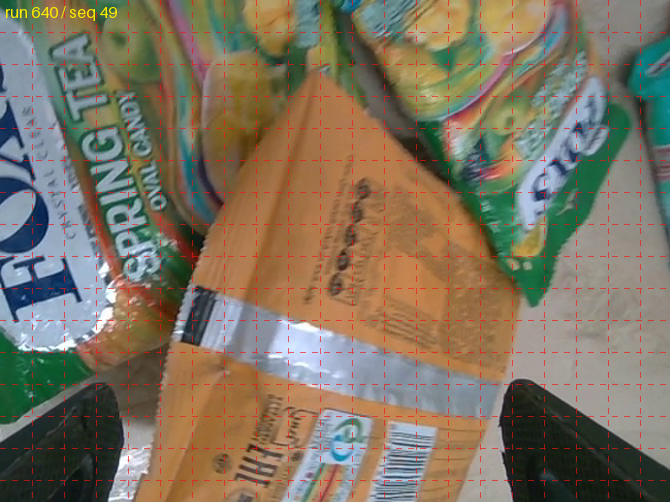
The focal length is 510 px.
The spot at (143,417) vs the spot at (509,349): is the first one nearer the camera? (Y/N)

Y

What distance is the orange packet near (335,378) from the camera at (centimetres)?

15.6 cm

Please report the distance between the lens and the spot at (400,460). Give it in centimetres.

18.0 cm

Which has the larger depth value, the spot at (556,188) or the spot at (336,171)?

the spot at (556,188)

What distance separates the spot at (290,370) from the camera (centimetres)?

14.8 cm

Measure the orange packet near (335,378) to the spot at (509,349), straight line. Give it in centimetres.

11.8 cm

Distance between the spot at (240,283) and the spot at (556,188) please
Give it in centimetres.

17.2 cm

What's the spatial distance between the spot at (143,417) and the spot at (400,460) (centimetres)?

9.5 cm

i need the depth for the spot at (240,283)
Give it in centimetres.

14.4 cm

